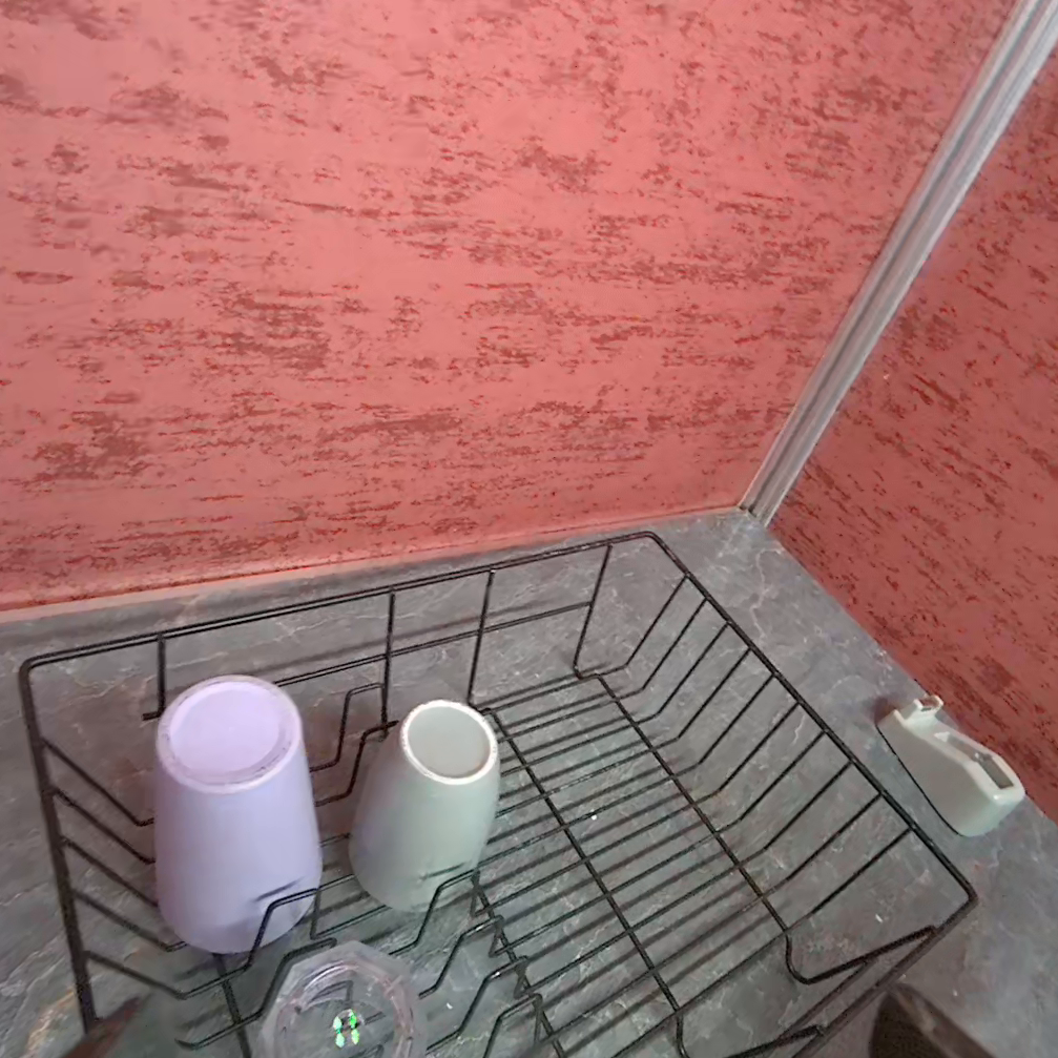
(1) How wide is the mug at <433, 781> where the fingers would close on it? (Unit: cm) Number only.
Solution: 7.3
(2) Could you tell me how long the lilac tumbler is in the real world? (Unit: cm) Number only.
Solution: 14.2
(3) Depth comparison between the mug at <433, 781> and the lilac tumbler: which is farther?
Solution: mug
